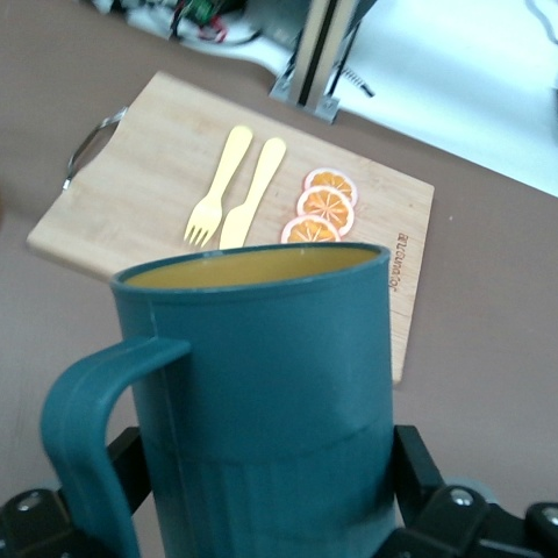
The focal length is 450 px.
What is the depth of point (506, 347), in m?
0.440
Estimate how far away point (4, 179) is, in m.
0.397
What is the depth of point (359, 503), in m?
0.120
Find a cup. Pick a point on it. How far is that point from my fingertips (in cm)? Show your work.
Where the fingertips would meet: at (270, 454), depth ≈ 16.4 cm
Cup: at (252, 357), depth ≈ 9.9 cm
Forward = object depth - fingertip depth = 9.9 - 16.4 = -6.5 cm
Right of the fingertips ≈ 0.0 cm
Down from the fingertips ≈ -4.6 cm
Straight-line distance = √(forward² + right² + down²) = √((-6.5)² + 0.0² + (-4.6)²) = 8.0 cm
